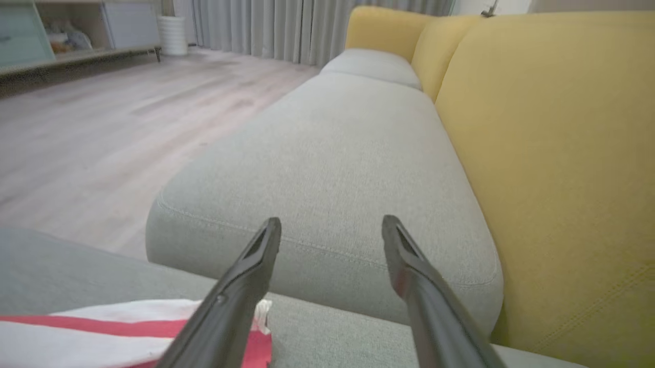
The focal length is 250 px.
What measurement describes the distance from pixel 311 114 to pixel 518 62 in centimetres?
47.9

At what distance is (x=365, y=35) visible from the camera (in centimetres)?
211.3

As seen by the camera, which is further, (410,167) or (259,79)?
(259,79)

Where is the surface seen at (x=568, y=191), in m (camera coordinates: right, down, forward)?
(0.326, -0.017, 0.331)

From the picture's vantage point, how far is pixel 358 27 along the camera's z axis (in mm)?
2102

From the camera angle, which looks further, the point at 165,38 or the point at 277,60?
the point at 277,60

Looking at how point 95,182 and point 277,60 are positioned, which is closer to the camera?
point 95,182

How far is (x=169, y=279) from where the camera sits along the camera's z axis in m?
0.256

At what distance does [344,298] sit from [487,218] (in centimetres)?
34.8

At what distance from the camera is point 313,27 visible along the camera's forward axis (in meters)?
2.823

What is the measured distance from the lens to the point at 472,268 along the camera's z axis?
0.345 m

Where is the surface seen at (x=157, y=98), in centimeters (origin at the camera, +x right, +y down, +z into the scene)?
(-108.3, -67.4, 157.7)

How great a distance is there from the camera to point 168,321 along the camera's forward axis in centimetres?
19.7

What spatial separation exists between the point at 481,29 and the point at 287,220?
0.988 m

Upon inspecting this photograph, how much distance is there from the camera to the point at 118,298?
0.735ft

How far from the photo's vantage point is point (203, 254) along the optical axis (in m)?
0.359

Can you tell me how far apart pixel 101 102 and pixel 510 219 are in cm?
203.1
